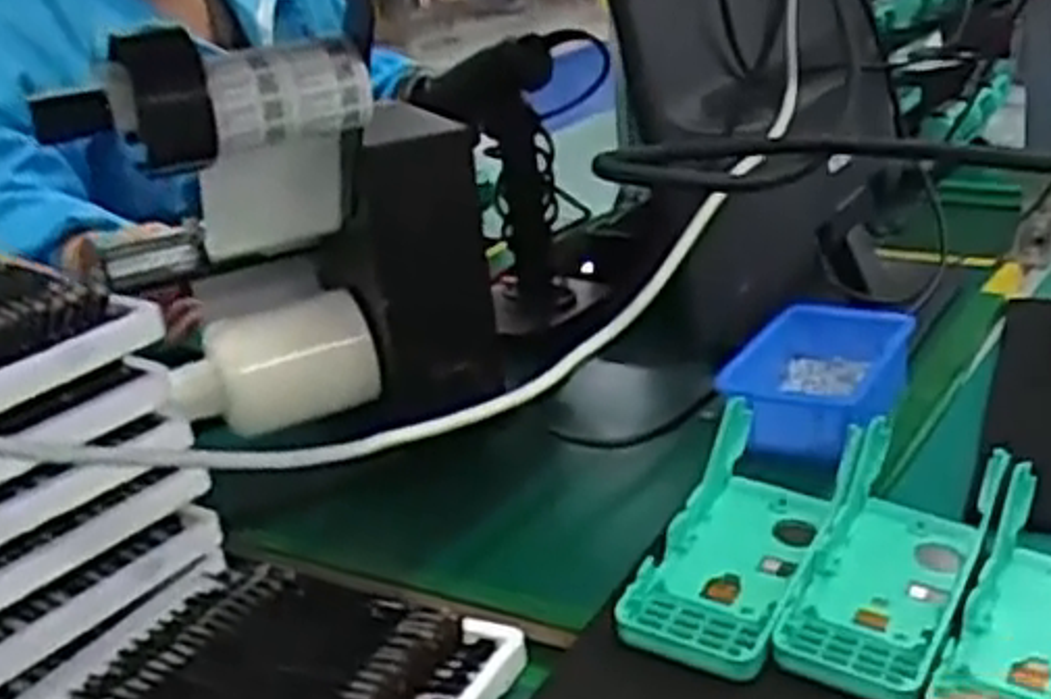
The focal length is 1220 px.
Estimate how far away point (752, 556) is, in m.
0.62
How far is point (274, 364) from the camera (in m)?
0.76
